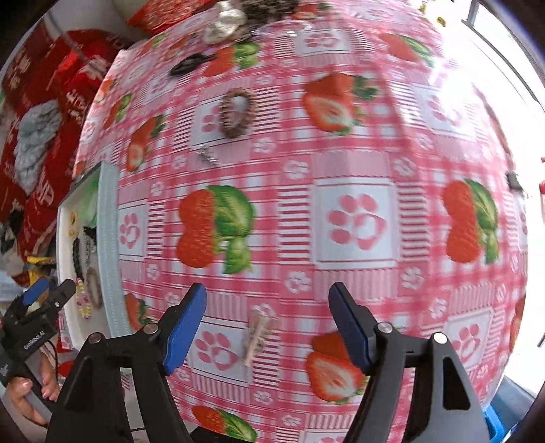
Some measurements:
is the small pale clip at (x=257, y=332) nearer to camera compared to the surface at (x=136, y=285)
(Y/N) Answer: Y
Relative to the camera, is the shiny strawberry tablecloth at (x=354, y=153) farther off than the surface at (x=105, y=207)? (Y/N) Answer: N
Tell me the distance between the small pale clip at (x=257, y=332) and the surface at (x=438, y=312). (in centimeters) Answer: About 16.4 cm apart.
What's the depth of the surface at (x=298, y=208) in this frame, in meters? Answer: The depth is 0.171 m.
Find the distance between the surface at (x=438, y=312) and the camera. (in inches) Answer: Estimated at 5.0 in.
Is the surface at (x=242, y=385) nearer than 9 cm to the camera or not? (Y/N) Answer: N
